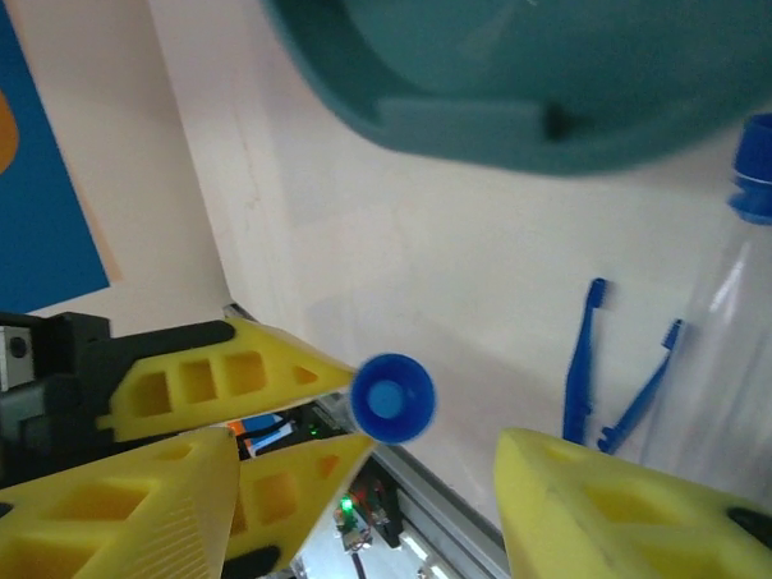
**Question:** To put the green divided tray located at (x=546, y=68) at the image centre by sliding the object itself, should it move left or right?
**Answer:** Left

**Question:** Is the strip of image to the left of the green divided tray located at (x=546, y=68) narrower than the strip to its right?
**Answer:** No

